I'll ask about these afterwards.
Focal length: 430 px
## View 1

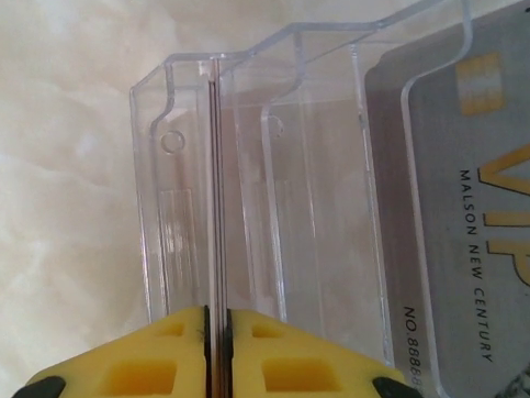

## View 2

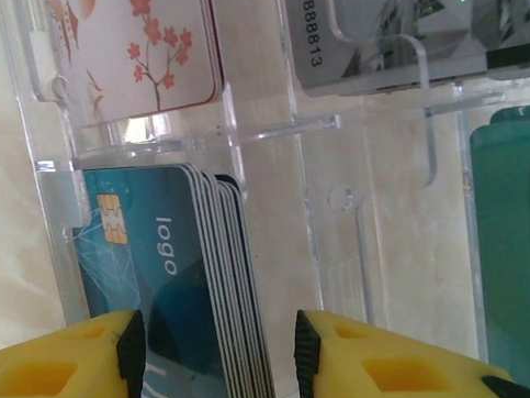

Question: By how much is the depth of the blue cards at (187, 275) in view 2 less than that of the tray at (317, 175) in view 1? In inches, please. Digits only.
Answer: 3.0

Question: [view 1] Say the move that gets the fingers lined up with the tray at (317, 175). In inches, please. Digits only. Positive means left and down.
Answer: (-1.4, -0.1)

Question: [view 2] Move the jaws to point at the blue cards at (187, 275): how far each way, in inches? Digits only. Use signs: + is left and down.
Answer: (0.3, -0.8)

